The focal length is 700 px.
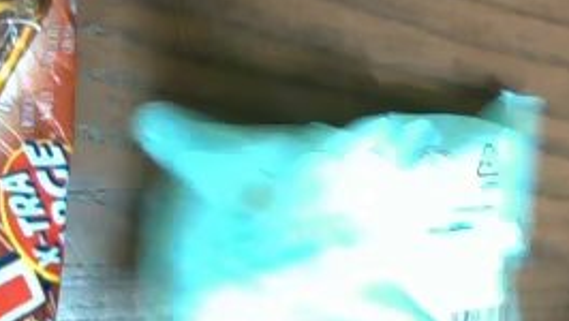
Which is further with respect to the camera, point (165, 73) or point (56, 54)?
point (165, 73)

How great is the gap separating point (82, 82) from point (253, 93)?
4.1cm

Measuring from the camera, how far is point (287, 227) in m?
0.180

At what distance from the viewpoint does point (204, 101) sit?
171 mm

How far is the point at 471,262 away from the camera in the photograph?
0.208 meters

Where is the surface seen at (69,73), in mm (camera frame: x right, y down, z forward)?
(-43, -17, 141)

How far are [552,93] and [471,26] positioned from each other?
0.037m

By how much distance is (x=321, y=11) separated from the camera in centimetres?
17.7

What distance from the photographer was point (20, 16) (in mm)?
132

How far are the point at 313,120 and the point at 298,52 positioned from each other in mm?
18

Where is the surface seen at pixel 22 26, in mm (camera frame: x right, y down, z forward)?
(-49, -25, 132)

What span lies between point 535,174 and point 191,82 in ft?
0.370

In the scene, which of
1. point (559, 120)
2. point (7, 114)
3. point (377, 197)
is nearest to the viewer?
point (7, 114)

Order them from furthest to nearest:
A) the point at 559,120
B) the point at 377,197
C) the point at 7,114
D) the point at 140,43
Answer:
the point at 559,120 → the point at 377,197 → the point at 140,43 → the point at 7,114

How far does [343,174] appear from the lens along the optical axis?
182 mm

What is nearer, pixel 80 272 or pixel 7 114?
pixel 7 114

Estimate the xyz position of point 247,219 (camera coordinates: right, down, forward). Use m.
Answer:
(-0.009, 0.015, 0.176)

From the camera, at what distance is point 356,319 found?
7.72 inches

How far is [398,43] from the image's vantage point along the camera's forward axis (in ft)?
0.611

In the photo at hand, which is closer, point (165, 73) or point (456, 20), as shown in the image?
point (165, 73)

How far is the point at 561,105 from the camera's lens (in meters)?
0.211

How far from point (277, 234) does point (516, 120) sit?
0.262 feet

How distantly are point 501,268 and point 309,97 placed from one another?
8.7 centimetres
